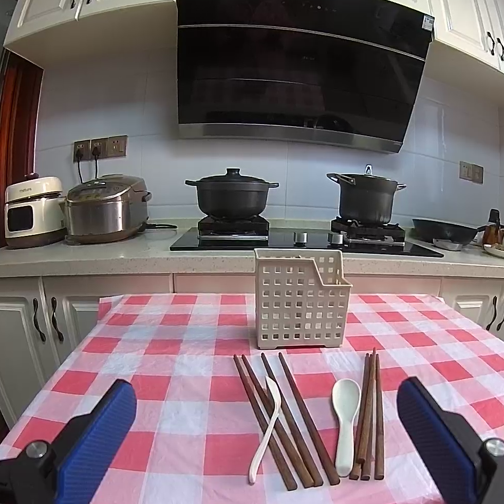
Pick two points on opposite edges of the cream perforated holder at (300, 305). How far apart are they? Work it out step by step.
Actual size ≈ 14.7 cm
Edge pixels: (255, 299), (349, 298)
Size in the image = √((349 - 255)² + (299 - 298)²) = 94 px
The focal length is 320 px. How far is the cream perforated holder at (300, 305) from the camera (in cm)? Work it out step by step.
Distance from the camera = focal length · actual size / size in the image = 320 · 14.7 / 94 = 50.0 cm
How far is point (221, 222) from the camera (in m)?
0.945
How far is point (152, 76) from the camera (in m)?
1.051
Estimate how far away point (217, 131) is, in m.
1.090
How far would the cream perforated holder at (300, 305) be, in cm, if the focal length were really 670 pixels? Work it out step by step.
Distance from the camera = focal length · actual size / size in the image = 670 · 14.7 / 94 = 104.8 cm
